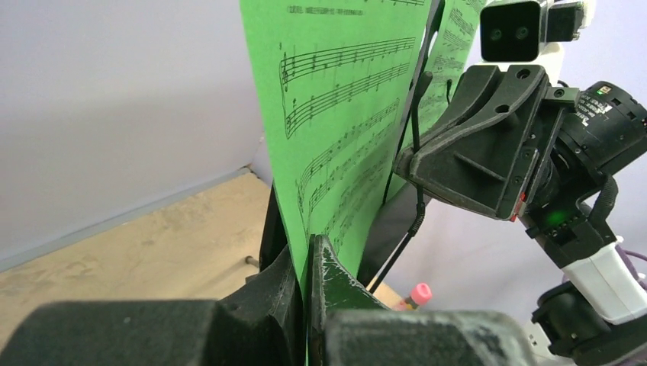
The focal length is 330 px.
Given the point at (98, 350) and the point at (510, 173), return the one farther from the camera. The point at (510, 173)
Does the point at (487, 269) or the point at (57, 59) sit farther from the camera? The point at (487, 269)
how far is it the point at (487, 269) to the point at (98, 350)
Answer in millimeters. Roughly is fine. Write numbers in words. Nine hundred eighteen millimetres
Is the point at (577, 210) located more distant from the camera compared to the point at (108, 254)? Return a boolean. False
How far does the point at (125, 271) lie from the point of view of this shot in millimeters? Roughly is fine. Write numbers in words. Six hundred seventeen millimetres
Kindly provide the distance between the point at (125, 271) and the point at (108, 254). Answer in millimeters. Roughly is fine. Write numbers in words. Fifty millimetres
